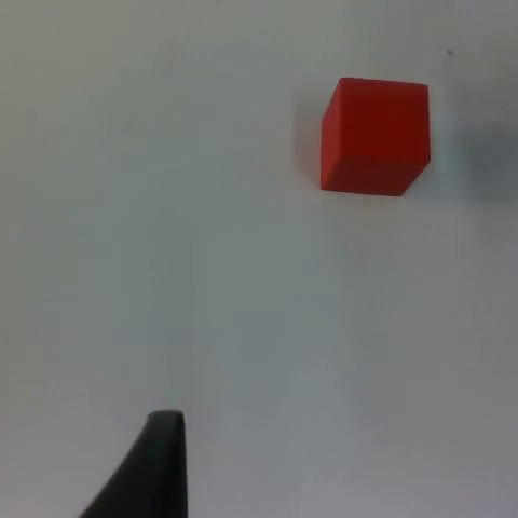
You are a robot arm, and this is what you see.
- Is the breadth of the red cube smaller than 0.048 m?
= nope
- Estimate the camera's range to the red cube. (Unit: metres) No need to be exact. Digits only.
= 0.35
